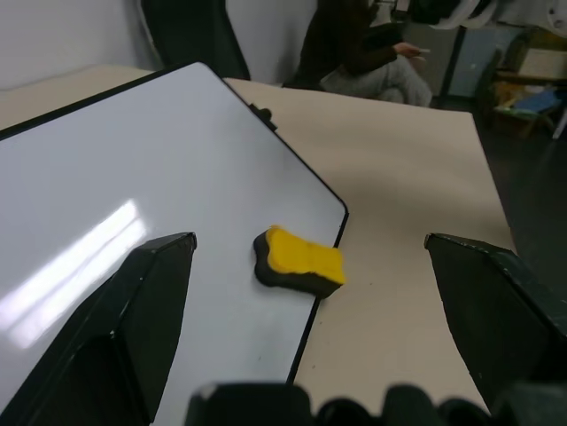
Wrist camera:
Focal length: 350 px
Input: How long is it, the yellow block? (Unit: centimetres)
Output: 6.9 centimetres
